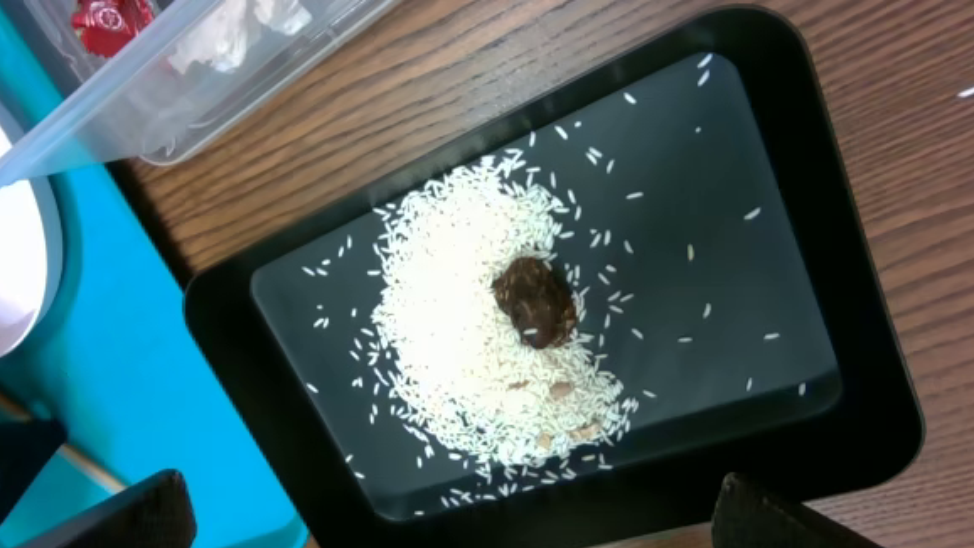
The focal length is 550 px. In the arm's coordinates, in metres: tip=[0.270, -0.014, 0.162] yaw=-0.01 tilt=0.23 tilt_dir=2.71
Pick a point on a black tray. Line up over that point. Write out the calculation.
Black tray: at (823, 440)
Going straight down, the gripper lands at: (527, 264)
Error right in the picture ≈ 0.133 m
Error up in the picture ≈ -0.071 m
Picture right, in the arm's axes = (cos(yaw), sin(yaw)) = (cos(-0.01), sin(-0.01)) = (1.000, -0.010)
Picture up, in the arm's axes = (-sin(yaw), cos(yaw)) = (0.010, 1.000)
Move = error right × picture right + error up × picture up = 0.133 × (1.000, -0.010) + (-0.071) × (0.010, 1.000) = (0.132, -0.072) m
Goal = tip + move = (0.270, -0.014) + (0.132, -0.072) = (0.402, -0.086) m
Distance to move = √(0.132² + (-0.072)²) = 0.150 m
Already lined up (within 0.02 m)? 0.150 ≥ 0.02, so no
